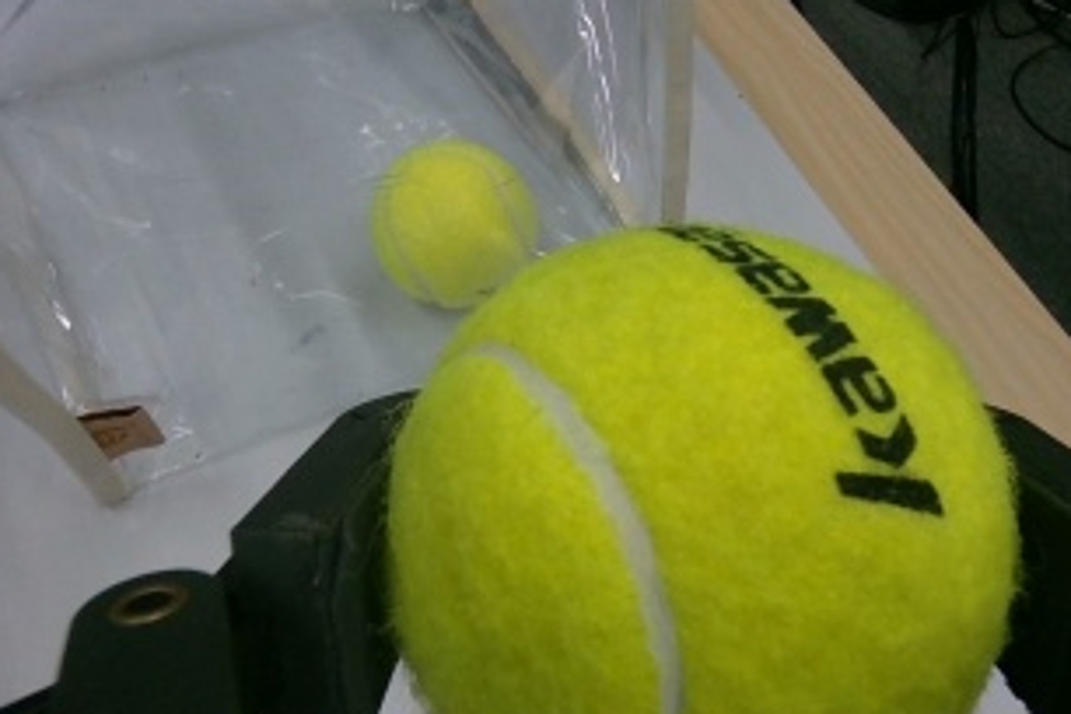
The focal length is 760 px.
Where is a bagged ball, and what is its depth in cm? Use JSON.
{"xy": [453, 222], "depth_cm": 28.4}
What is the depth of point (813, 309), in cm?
6.7
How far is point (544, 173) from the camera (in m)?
0.38
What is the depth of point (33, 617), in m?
0.26
